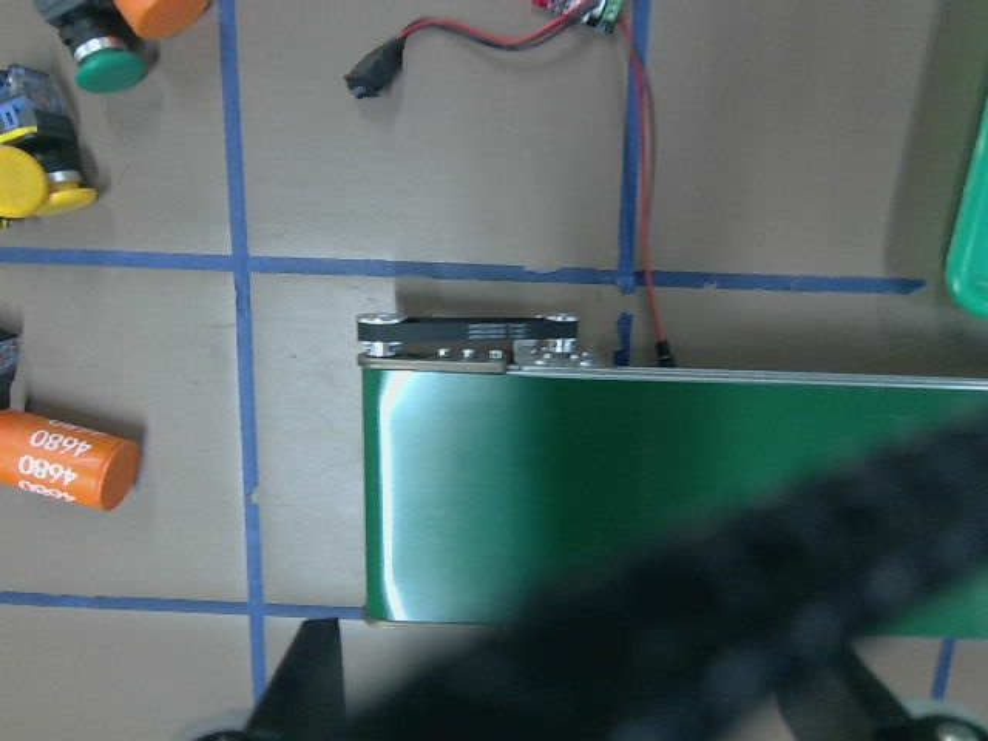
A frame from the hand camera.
Which vertical way does the arm shift, in its camera's picture, to aim straight at the yellow-capped push-button located at (22, 176)? Tell me briefly.
=> Up, toward the yellow-capped push-button located at (22, 176).
What offset, measured in the gripper's frame, separates the fingertips from the green-capped button located at (111, 70)? Tell me briefly.
=> 23.4 cm to the left, 20.1 cm up and 26.7 cm forward to get there.
In this wrist-cam shot, is the plain orange cylinder located at (64, 462) right of the fingers? True or false?
=> false
What lateral correction lines the TCP up with the yellow-capped push-button located at (22, 176)? Tell me briefly.
=> From here, 27.5 cm to the left.
How far does the hand need to go straight ahead to be even with the plain orange cylinder located at (64, 462)? Tell me briefly.
=> About 26.7 cm along the axis.
